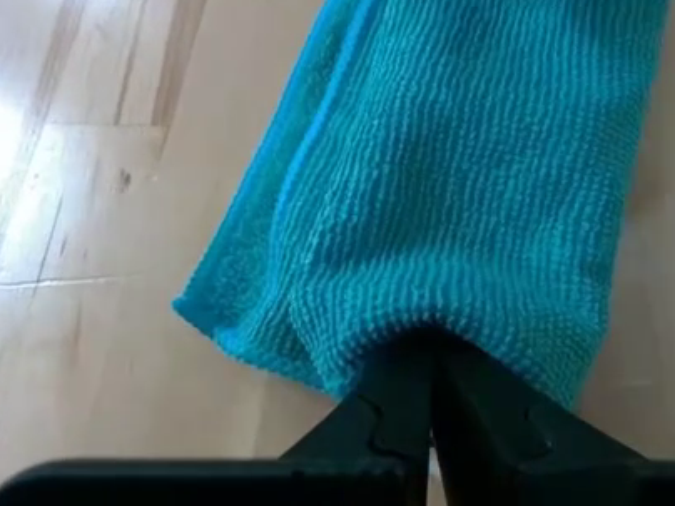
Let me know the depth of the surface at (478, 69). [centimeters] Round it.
Roughly 11 cm.
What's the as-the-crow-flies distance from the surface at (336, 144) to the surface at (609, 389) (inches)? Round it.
roughly 3 in
